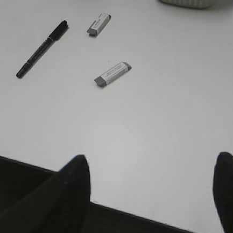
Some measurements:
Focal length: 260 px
| the pen located at 41,48 L/R of the jaws | left |
| camera-to-pen located at 41,48 distance | 44.9 cm |
| forward distance from the jaw tips along the tool axis to the eraser located at 112,73 | 31.2 cm |
| side offset from the jaws to the eraser located at 112,73 | 5.9 cm to the left |
